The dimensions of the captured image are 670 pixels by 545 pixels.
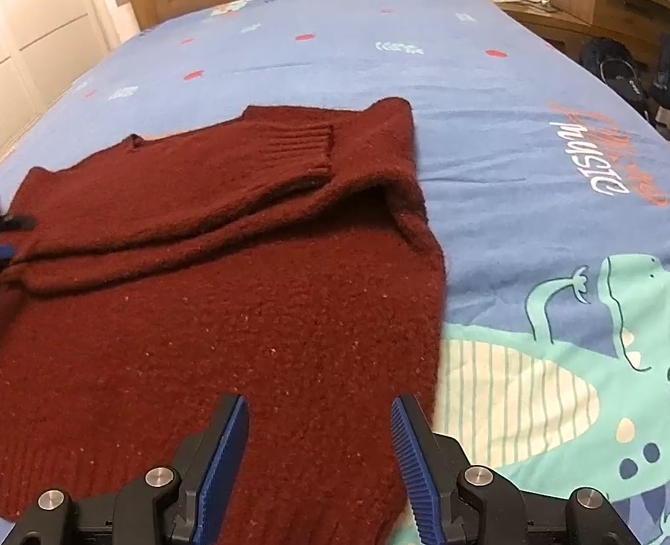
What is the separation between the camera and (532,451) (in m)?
0.17

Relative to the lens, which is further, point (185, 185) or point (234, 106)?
point (234, 106)

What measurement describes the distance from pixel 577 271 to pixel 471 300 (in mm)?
85

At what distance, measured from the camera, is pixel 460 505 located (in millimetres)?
67

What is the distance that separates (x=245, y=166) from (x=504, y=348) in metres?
0.26

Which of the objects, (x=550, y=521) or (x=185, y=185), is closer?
(x=550, y=521)

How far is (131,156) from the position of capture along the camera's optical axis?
391mm

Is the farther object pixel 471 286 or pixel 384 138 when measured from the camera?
pixel 384 138

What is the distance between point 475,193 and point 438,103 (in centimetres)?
18.1

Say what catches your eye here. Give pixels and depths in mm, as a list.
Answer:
- bed (548, 176): 308 mm

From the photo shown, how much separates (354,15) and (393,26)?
0.17 metres

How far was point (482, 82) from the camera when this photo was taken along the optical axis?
462mm

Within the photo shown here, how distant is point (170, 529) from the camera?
5.8 centimetres

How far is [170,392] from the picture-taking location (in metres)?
0.20

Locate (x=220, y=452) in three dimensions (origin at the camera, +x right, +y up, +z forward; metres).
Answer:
(-0.027, -0.043, 0.081)

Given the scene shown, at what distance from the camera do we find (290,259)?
0.25 m

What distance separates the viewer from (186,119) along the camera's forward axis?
1.536ft

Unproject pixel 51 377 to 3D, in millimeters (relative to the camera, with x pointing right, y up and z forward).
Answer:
(-210, -73, 218)
